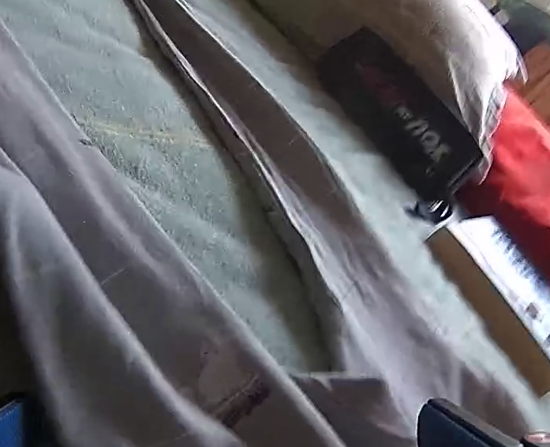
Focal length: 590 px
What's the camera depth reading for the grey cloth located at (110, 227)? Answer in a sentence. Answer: The grey cloth located at (110, 227) sits about 7.3in away.
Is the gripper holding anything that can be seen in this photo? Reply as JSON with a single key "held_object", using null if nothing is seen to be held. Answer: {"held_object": null}
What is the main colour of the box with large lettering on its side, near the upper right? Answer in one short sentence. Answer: The box is mainly black.
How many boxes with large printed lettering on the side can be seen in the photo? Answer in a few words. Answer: Just one.
